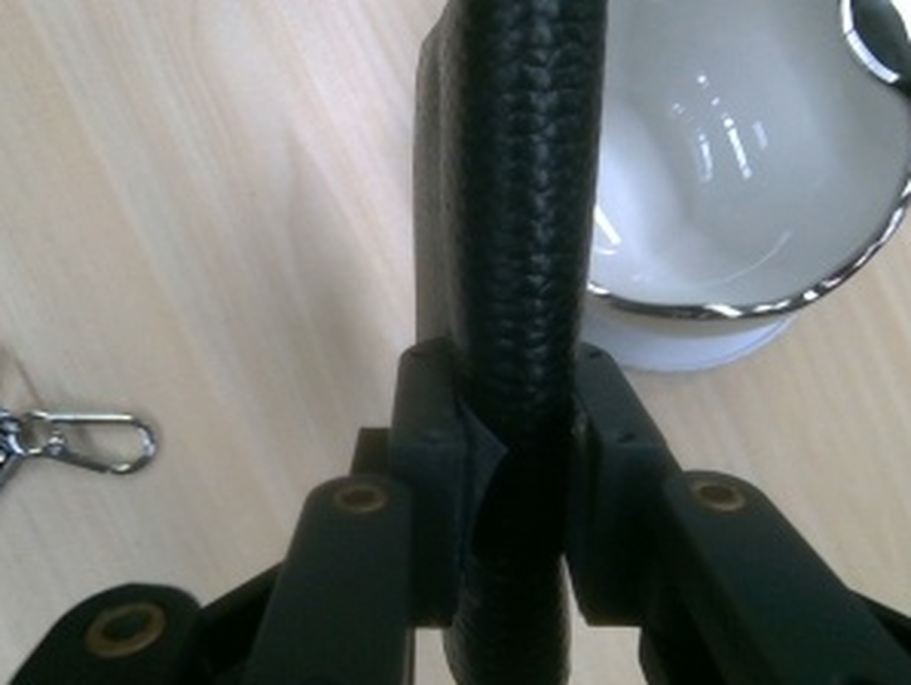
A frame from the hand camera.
If something struck the metal clip on its left as seen in the photo, would the metal clip move toward the edge or the middle of the frame? Answer: the middle
If the camera pans left, does the metal clip leave the frame earlier or later than whatever is at the centre right now? Answer: later
